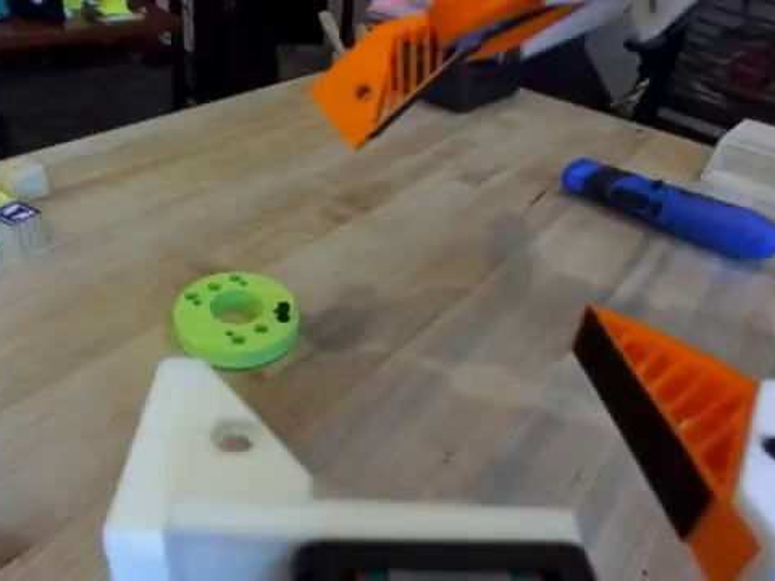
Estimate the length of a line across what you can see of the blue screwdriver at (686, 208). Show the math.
Physical size ≈ 4.3 cm
Opposite edges: (677, 236), (691, 193)
Size in pixels = sqrt((691 - 677)^2 + (236 - 193)^2) = 45 px
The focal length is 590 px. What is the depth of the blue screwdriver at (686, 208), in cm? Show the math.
Distance = focal length * physical size / size in pixels = 590 * 4.3 / 45 = 56.4 cm
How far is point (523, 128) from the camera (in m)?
0.80
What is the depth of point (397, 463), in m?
0.34
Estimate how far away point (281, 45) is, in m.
2.45
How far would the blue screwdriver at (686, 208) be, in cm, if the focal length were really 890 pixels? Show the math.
Distance = focal length * physical size / size in pixels = 890 * 4.3 / 45 = 85.0 cm
